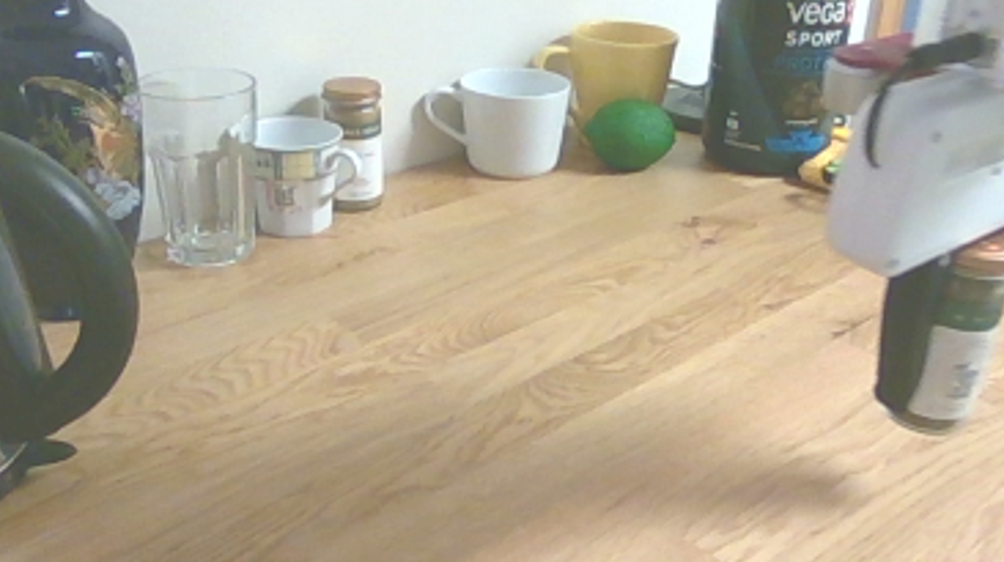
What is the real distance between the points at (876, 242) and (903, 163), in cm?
3.6
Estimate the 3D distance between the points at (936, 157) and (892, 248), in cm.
4.2
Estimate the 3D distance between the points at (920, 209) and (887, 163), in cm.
2.9
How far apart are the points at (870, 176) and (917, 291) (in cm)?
9.4
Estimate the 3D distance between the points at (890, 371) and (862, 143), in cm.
15.5
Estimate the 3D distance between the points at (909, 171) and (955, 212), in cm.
5.3
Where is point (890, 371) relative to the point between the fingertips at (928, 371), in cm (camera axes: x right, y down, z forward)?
-2.6, -0.2, -1.6
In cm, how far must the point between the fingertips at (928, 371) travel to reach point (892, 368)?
3.2
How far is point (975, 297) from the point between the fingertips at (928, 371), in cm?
4.6
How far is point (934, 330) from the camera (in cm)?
52.9
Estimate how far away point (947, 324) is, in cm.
57.9
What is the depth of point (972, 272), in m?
0.559
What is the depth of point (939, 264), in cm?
50.4
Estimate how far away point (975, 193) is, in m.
0.483
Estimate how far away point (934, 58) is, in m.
0.442
